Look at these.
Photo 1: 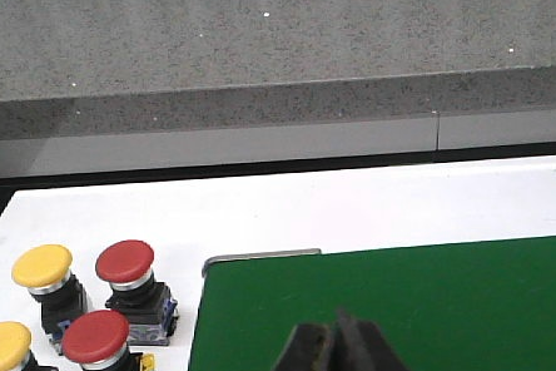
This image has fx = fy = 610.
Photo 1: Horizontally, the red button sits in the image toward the left.
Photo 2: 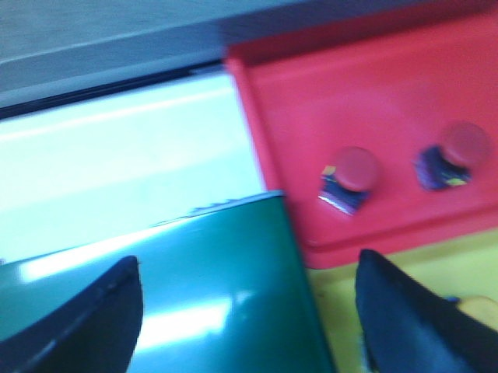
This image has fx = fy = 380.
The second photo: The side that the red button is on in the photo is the right.
